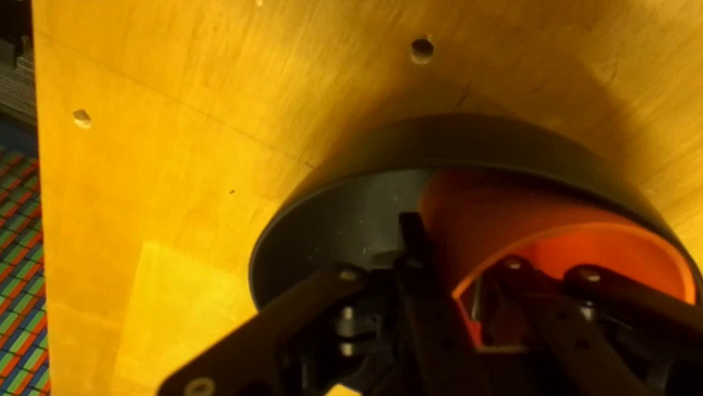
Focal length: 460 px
Which is at a greater distance from the camera, pixel x=33, y=242 or pixel x=275, y=390?
(a) pixel x=33, y=242
(b) pixel x=275, y=390

a

Under 80 centimetres from the camera, pixel x=74, y=297?
(a) No
(b) Yes

b

How far does the camera sit from pixel x=227, y=66?
(a) 21 centimetres
(b) 5 centimetres
(c) 10 centimetres
(d) 2 centimetres

a

